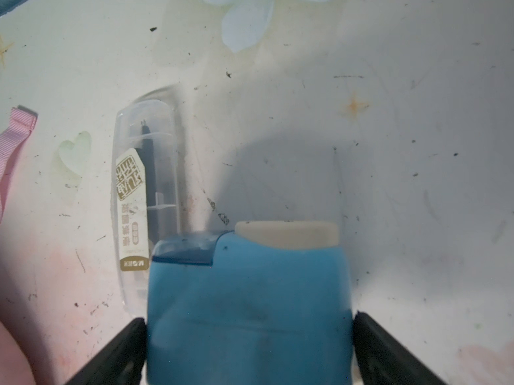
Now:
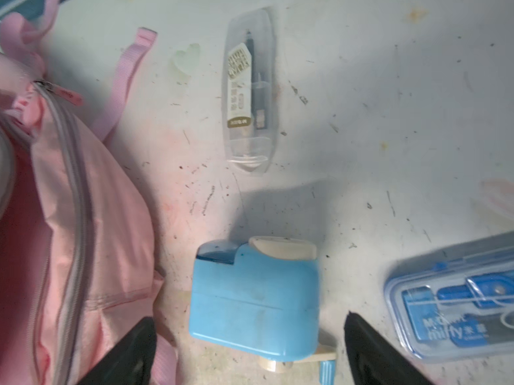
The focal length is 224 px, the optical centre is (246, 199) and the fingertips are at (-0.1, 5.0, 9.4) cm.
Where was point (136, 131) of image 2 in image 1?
[19, 249]
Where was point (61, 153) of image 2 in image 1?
out of view
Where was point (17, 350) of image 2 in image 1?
out of view
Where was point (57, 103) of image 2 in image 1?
out of view
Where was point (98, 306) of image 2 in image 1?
out of view
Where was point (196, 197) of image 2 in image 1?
[98, 348]
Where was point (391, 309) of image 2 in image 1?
out of view
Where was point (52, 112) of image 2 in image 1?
out of view
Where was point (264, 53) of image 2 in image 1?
[166, 157]
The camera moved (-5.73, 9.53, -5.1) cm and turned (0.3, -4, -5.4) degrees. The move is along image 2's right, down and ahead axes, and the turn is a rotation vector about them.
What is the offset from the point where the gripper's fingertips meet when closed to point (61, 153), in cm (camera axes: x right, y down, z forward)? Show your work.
In image 1: out of view, so can't triangulate
Depth by eye ≈ 18.7 cm
Right of the camera ≈ -15.6 cm
Down from the camera ≈ -3.7 cm
From the fingertips = (right, down, depth) - fingertips = (-15.6, -3.7, 18.7) - (-0.1, 5.0, 9.4) = (-15.5, -8.7, 9.3) cm
Is that point where the fingertips would close? no
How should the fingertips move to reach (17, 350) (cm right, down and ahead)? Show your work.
In image 1: out of view, so can't triangulate
Depth by eye ≈ 18.6 cm
Right of the camera ≈ -19.2 cm
Down from the camera ≈ 11.8 cm
From the fingertips = (right, down, depth) - fingertips = (-19.2, 11.8, 18.6) - (-0.1, 5.0, 9.4) = (-19.1, 6.8, 9.2) cm
Is that point where the fingertips would close? no
